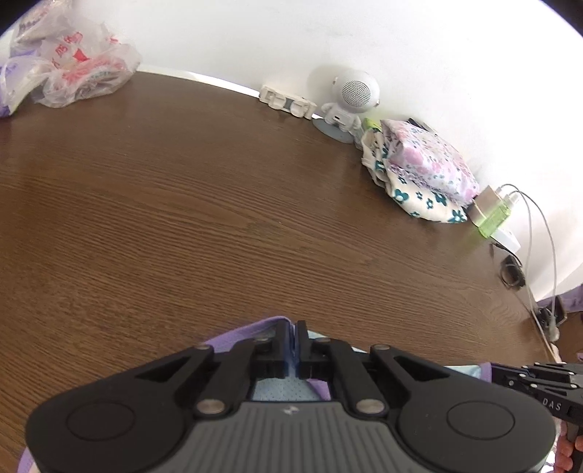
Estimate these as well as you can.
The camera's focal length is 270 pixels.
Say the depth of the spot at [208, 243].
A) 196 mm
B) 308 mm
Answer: A
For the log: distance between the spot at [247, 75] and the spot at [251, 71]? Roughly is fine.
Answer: 11 mm.
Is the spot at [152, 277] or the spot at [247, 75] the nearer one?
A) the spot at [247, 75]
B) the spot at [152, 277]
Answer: B
